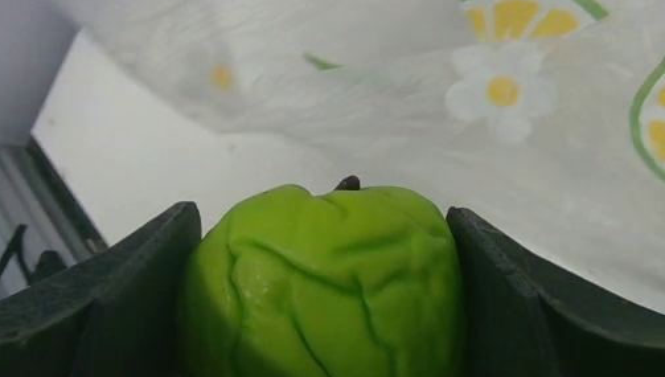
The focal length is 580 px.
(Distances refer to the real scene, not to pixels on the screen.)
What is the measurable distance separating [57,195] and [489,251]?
20.79 inches

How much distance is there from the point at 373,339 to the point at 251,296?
2.4 centimetres

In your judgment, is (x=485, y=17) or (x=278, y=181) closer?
(x=485, y=17)

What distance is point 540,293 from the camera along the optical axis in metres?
0.09

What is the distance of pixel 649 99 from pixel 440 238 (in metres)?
0.18

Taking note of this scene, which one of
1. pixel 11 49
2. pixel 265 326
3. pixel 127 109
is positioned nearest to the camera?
pixel 265 326

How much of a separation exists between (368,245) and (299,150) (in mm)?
262

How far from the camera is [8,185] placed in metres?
0.61

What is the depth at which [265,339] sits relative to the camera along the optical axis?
10.9 cm

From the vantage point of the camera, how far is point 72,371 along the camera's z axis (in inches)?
3.00

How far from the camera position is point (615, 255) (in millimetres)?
253

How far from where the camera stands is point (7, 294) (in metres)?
0.57

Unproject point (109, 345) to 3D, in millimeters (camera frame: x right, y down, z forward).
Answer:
(-34, 24, 88)

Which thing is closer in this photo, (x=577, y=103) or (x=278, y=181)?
(x=577, y=103)

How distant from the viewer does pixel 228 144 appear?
0.42m

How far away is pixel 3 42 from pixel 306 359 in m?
0.62

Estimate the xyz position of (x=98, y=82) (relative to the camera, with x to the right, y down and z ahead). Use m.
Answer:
(-0.224, -0.102, 0.543)

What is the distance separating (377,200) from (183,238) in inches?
1.74

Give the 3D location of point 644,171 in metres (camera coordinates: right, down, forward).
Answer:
(0.137, -0.008, 0.250)

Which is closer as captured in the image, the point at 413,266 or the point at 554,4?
the point at 413,266

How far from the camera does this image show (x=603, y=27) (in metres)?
0.27

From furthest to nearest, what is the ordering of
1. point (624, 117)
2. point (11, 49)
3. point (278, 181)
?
point (11, 49) → point (278, 181) → point (624, 117)

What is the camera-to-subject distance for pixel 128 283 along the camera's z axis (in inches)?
3.77
